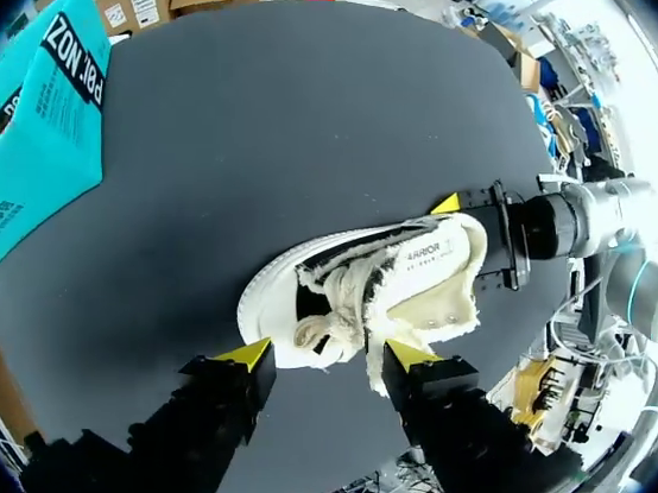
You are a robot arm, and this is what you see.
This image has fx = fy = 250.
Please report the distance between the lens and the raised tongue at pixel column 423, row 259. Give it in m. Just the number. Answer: 0.240
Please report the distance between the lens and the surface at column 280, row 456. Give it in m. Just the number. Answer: 0.213
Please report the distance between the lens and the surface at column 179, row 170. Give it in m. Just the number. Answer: 0.198
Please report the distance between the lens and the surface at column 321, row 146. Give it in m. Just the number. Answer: 0.239
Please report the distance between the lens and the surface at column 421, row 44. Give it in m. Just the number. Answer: 0.295
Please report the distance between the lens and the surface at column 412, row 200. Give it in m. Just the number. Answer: 0.268
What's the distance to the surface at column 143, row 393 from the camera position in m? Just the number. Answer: 0.174
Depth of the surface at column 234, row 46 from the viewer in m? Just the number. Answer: 0.212
